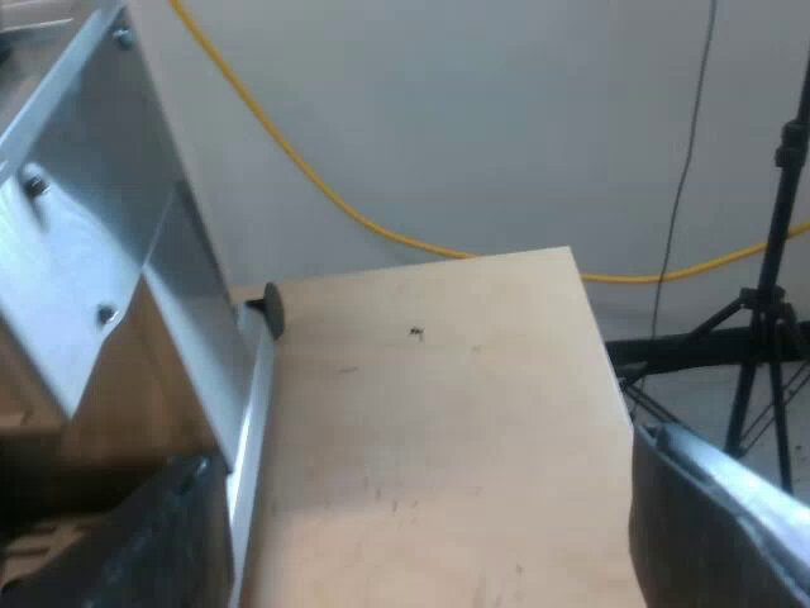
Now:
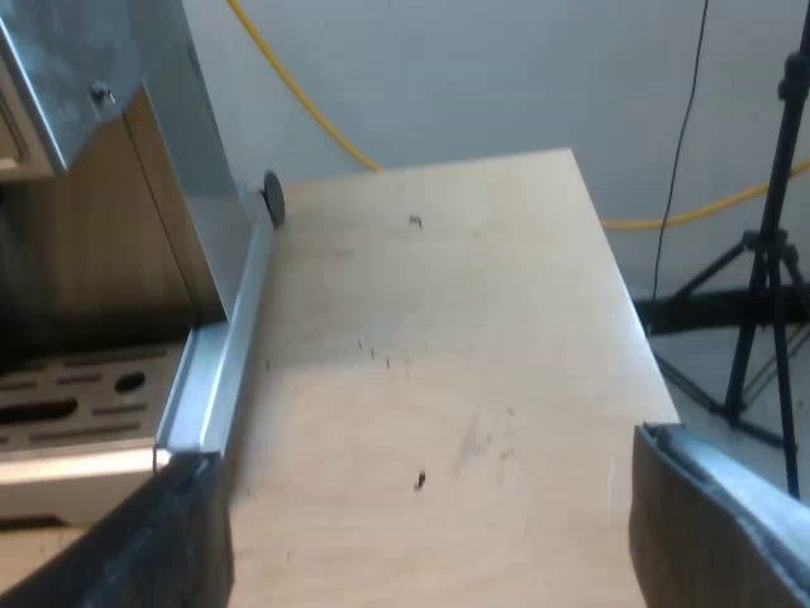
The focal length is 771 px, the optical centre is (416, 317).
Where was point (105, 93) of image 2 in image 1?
[110, 308]
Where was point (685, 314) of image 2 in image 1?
[682, 355]
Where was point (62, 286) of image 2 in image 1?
[67, 450]
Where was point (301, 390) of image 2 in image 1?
[308, 539]
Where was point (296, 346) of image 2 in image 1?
[302, 484]
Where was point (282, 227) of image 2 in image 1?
[283, 337]
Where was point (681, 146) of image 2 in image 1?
[678, 202]
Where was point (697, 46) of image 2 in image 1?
[694, 108]
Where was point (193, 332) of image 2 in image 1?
hidden
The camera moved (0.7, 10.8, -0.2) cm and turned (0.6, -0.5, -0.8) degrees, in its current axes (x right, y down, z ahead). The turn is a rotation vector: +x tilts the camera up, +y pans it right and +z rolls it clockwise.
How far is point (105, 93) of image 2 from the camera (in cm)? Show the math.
Same point in image 1: (110, 308)
Lens distortion: small
Corrected for the turn = (110, 308) rotated by (-0.6, 0.5, 0.8) degrees = (118, 312)
Disparity in y = 312 − 93 = 219 px
Pixels from centre = 312 − 317 = -5 px
Depth = (focal length × move down − pixels from centre × move ahead) / disparity = (771 × 10.8 − (-5) × (-0.2)) / 219 = (8326.8 − 1) / 219 = 8325.8 / 219 = 38.0 cm
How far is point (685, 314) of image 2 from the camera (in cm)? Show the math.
Same point in image 1: (682, 355)
Lens distortion: small
Corrected for the turn = (682, 355) rotated by (-0.6, 0.5, 0.8) degrees = (689, 367)
Disparity in y = 367 − 314 = 53 px
Pixels from centre = 367 − 317 = 50 px
Depth = (focal length × move down − pixels from centre × move ahead) / disparity = (771 × 10.8 − 50 × (-0.2)) / 53 = (8326.8 − (-10)) / 53 = 8336.8 / 53 = 157.3 cm
